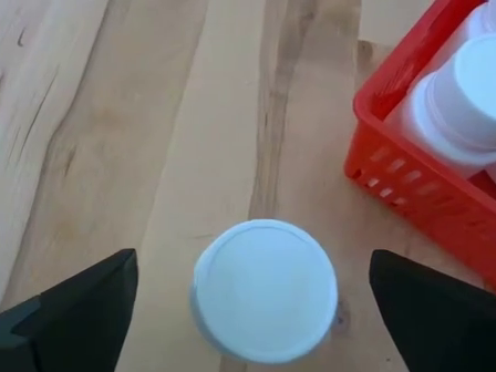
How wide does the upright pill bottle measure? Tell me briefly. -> Somewhere near 3.6 cm.
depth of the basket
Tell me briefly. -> It's about 13.0 cm away.
